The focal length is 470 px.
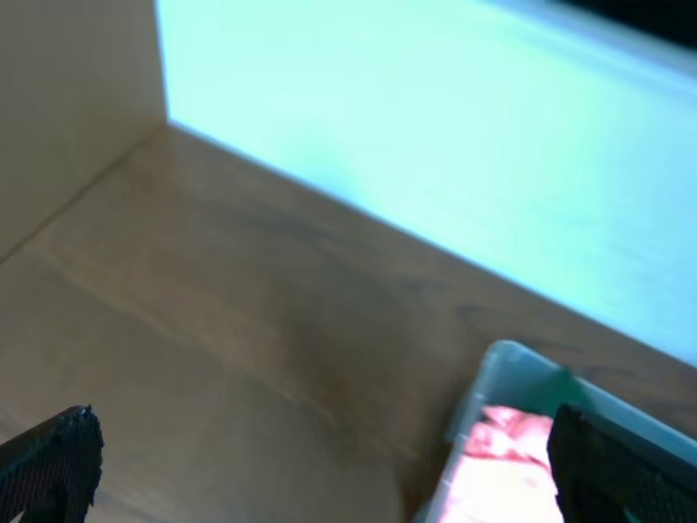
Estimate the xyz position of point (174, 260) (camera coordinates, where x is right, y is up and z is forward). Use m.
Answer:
(-0.260, 0.001, 0.686)

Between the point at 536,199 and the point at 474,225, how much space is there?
4.19 inches

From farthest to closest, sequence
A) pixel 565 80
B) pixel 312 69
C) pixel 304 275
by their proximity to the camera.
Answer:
pixel 304 275 > pixel 312 69 > pixel 565 80

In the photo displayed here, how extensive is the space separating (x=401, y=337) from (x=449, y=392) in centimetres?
10.0

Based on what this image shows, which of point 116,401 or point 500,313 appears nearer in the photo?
point 116,401

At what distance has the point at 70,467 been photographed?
0.08 meters

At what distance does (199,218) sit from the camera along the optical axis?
0.74 metres

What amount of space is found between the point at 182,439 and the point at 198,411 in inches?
1.44

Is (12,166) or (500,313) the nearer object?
(12,166)

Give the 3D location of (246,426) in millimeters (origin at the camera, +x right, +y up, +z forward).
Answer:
(-127, -204, 575)

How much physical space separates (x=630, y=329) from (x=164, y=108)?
2.856 feet

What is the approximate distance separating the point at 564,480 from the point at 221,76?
76.4cm

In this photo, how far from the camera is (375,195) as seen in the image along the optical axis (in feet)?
2.58

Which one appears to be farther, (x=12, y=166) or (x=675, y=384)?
(x=675, y=384)

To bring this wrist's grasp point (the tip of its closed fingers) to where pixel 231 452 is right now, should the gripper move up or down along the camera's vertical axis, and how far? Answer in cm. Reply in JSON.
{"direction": "down", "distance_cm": 19.5}

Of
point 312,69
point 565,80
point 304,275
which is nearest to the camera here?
point 565,80

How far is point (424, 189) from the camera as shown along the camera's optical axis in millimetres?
736

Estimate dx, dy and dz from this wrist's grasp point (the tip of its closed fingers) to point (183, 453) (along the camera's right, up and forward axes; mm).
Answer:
(-186, -193, 445)

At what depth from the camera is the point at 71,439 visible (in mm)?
85

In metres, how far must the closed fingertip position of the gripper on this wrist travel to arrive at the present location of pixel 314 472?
0.52

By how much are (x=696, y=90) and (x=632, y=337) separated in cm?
41.5

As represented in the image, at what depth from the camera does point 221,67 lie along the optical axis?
71.9 centimetres

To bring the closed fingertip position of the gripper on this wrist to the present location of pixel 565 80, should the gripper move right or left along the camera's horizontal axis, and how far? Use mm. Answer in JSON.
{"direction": "right", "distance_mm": 253}

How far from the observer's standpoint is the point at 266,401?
0.60m

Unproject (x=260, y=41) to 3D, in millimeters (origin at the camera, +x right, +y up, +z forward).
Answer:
(-126, 313, 662)

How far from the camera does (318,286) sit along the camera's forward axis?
717 mm

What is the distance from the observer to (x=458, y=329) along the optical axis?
0.73 m
